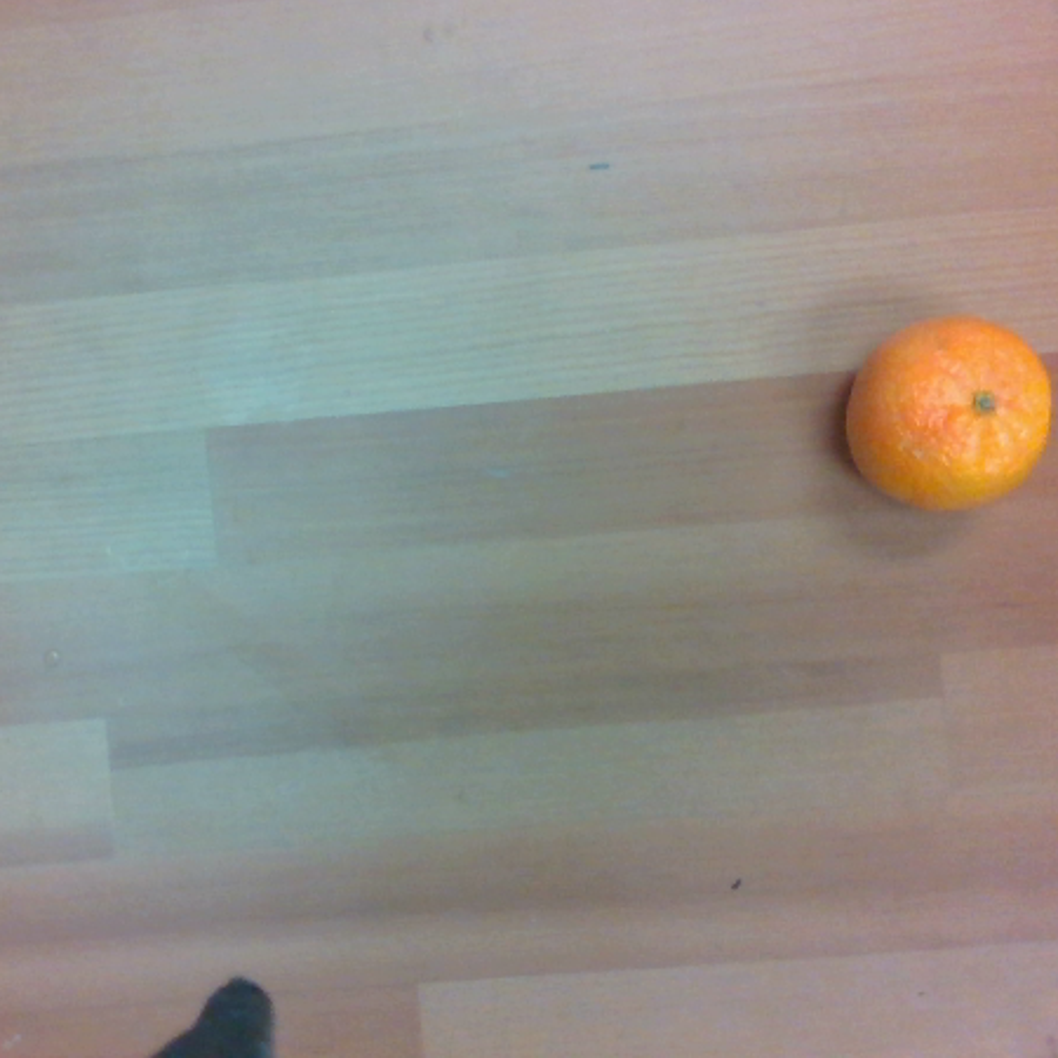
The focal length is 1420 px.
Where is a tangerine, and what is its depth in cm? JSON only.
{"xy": [953, 414], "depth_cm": 39.1}
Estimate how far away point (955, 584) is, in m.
0.433
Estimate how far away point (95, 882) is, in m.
0.437
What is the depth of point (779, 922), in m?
0.430
